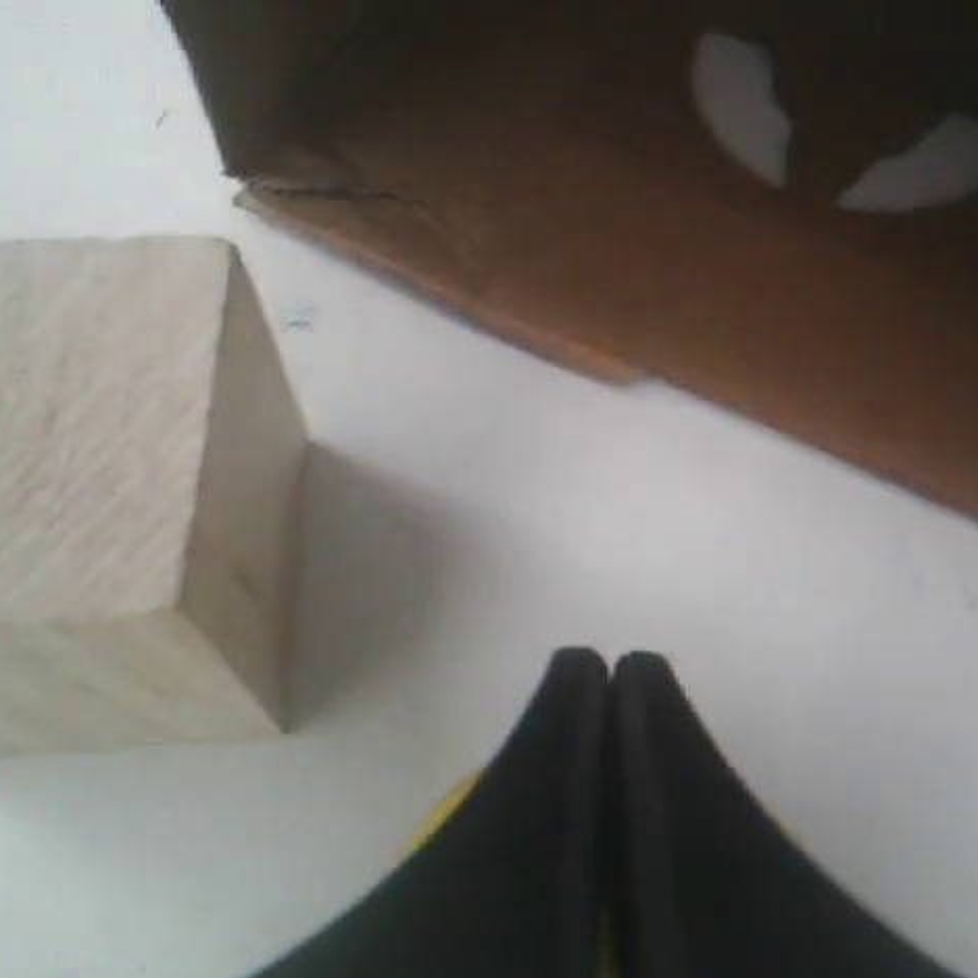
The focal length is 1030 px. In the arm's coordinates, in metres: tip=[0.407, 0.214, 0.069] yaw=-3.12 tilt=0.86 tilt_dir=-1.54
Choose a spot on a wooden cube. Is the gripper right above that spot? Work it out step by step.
Wooden cube: at (90, 480)
Spot straight below the gripper: (601, 827)
Offset right in the picture ≈ -0.068 m
Offset up in the picture ≈ 0.032 m
Picture right, in the arm's axes = (cos(yaw), sin(yaw)) = (cos(-3.12), sin(-3.12)) = (-1.000, -0.022)
Picture up, in the arm's axes = (-sin(yaw), cos(yaw)) = (0.022, -1.000)
Move = offset right * picture right + offset up * picture up = -0.068 * (-1.000, -0.022) + 0.032 * (0.022, -1.000) = (0.069, -0.031) m
New position = tip + move = (0.407, 0.214) + (0.069, -0.031) = (0.476, 0.183) m
Distance to move = sqrt(0.069^2 + (-0.031)^2) = 0.076 m
Lined up (within 0.02 m)? 0.076 >= 0.02, so no
